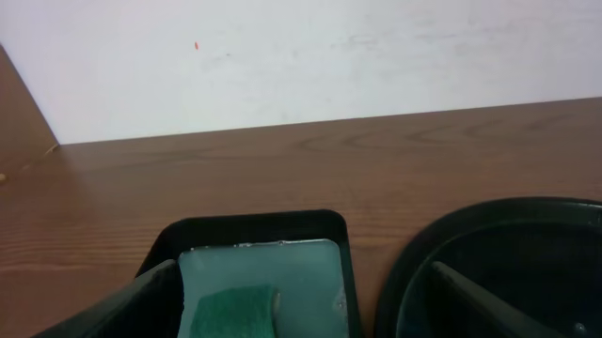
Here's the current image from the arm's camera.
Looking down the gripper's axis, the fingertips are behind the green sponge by four inches.
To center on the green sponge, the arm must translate left.
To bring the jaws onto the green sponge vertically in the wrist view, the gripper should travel five inches down.
